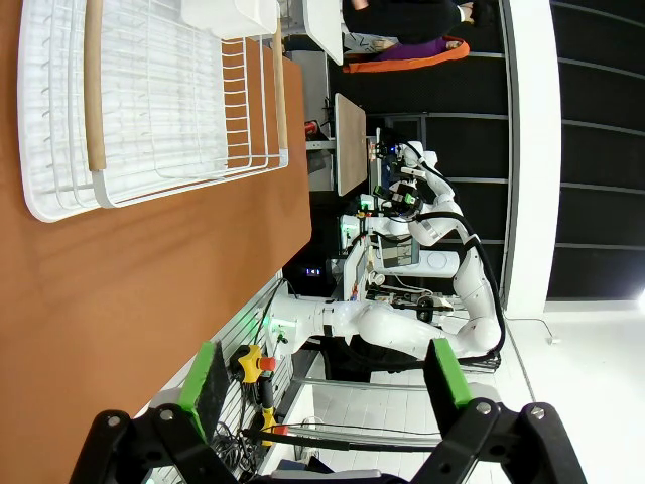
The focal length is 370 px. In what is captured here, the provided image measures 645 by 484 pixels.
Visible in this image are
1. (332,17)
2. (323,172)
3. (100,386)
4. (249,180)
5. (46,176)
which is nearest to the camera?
(46,176)

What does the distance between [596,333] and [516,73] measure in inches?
99.67

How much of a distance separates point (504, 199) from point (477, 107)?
877mm

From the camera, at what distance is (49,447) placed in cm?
27.0

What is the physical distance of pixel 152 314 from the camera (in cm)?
47.7

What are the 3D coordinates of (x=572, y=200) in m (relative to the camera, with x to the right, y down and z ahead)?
(2.345, -0.442, 2.841)

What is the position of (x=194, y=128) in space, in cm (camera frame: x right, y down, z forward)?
(-21.6, -20.0, 56.9)

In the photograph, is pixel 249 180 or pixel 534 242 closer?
pixel 249 180

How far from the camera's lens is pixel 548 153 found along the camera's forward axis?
2.718m

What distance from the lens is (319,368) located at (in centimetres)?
247.0

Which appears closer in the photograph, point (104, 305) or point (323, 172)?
point (104, 305)

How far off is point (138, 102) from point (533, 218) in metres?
3.309

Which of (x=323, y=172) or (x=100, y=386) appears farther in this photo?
(x=323, y=172)

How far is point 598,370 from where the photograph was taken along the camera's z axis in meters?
2.357

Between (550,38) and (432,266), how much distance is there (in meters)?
2.307

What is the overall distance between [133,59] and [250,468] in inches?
39.44

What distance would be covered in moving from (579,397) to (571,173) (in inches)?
77.23

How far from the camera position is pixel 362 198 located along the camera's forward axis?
2.027m

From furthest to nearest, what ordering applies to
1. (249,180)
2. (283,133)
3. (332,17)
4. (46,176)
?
1. (332,17)
2. (249,180)
3. (283,133)
4. (46,176)

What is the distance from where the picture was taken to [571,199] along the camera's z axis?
111.81 inches

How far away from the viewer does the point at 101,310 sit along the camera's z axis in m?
0.381

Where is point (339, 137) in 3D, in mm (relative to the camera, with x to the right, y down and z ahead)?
(81, -524, 1691)

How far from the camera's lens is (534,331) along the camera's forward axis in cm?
298.6
